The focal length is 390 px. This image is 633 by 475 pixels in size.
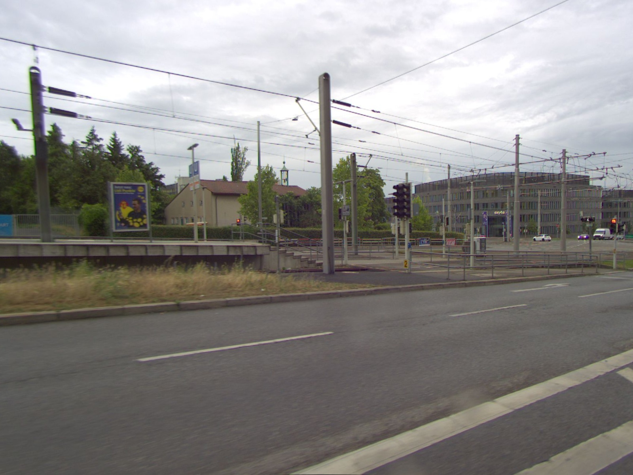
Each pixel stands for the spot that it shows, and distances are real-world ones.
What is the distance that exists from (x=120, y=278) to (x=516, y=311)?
8.80m

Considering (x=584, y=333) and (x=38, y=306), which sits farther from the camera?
(x=38, y=306)

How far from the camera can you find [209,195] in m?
50.9

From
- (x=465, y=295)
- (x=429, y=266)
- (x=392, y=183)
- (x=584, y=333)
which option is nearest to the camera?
(x=584, y=333)

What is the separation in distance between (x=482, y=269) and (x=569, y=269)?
209 inches

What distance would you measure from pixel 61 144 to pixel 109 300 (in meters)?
55.6

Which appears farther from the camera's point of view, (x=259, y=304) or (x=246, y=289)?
(x=246, y=289)

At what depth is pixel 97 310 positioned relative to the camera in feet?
24.4

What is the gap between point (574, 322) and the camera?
7.29 metres

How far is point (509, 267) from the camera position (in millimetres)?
18467

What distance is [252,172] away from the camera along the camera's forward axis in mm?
42837

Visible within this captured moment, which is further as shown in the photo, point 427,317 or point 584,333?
point 427,317

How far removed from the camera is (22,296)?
298 inches

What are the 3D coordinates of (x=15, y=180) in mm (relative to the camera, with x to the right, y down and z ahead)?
(-37846, -6907, 50020)

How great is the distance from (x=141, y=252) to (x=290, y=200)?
146 ft

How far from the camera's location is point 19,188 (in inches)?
1964

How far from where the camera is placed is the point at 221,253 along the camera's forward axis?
16287mm

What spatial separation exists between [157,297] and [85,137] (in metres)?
56.9

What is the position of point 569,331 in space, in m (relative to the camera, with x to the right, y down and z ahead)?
(4.23, 1.50, 6.40)

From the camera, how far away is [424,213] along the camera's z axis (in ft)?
176

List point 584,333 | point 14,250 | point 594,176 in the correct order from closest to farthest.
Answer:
1. point 584,333
2. point 14,250
3. point 594,176

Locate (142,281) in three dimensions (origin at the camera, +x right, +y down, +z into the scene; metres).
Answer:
(-4.07, 0.98, 9.20)

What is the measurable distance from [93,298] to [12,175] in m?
55.3
